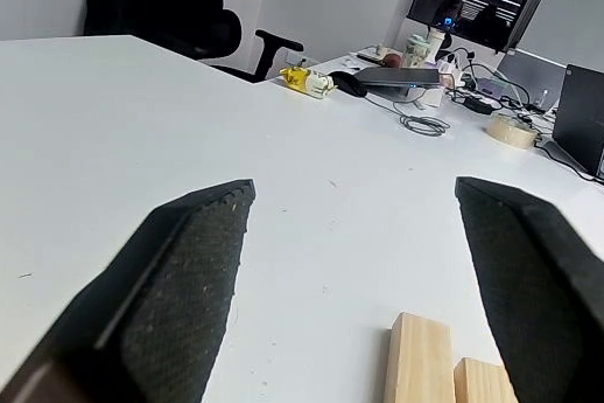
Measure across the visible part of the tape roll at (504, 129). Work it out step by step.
Real span ≈ 11.2 cm
Edge pixels: (490, 123), (534, 140)
Span in the image = √((534 − 490)² + (140 − 123)²) = 47 px
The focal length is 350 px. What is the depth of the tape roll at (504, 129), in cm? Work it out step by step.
Distance = focal length × real span ÷ span in the image = 350 × 11.2 ÷ 47 = 83.4 cm
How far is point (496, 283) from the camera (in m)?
0.077
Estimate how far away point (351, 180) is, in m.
0.416
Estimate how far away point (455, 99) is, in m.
1.178
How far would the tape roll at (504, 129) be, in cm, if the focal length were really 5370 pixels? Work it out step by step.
Distance = focal length × real span ÷ span in the image = 5370 × 11.2 ÷ 47 = 1279.7 cm
